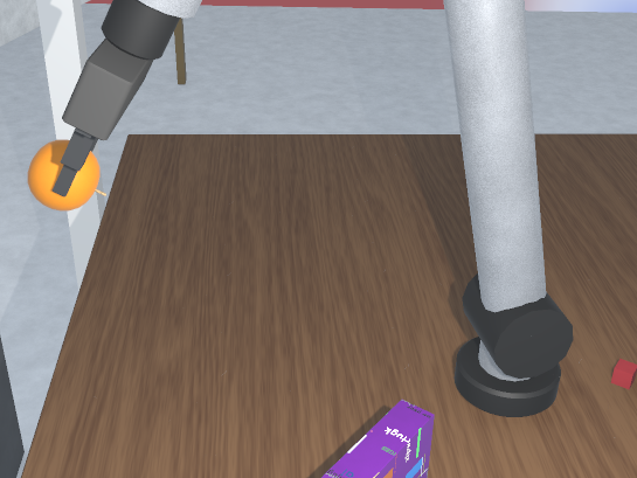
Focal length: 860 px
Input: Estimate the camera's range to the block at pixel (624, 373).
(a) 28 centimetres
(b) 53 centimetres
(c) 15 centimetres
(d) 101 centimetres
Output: d
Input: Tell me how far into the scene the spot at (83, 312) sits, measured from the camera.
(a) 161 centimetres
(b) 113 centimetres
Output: b
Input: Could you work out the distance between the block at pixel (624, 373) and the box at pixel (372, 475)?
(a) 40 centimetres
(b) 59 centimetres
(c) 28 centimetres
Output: a
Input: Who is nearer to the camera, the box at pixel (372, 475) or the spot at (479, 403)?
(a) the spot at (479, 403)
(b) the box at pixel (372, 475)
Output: b
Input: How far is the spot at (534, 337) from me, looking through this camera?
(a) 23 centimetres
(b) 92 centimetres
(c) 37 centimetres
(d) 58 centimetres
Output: b
